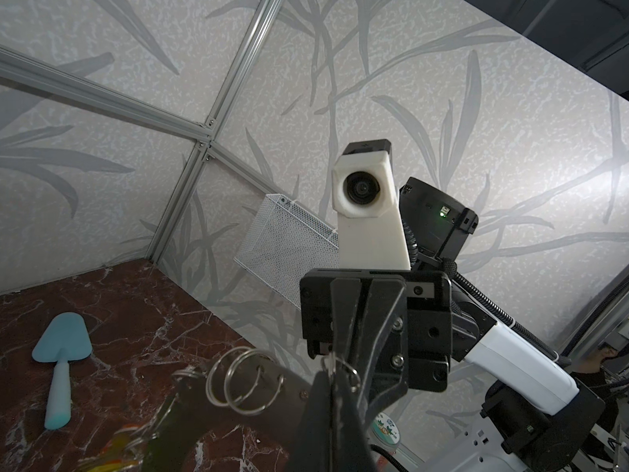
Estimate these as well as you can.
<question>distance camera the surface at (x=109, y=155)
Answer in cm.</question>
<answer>56.8</answer>
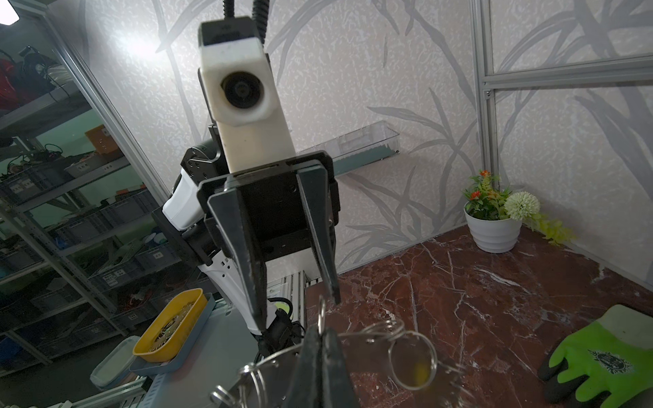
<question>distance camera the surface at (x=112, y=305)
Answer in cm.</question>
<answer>226.9</answer>
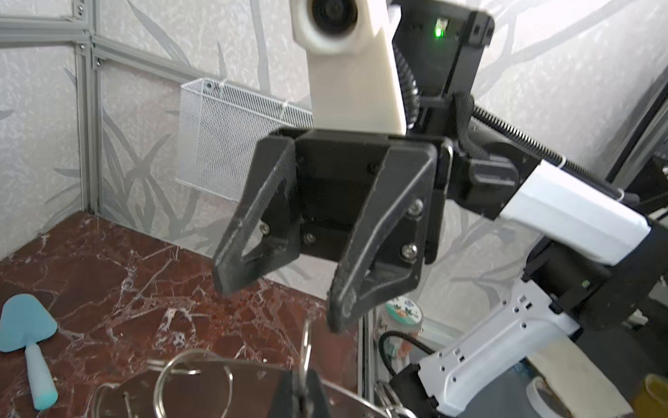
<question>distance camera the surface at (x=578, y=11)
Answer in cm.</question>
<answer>55.7</answer>
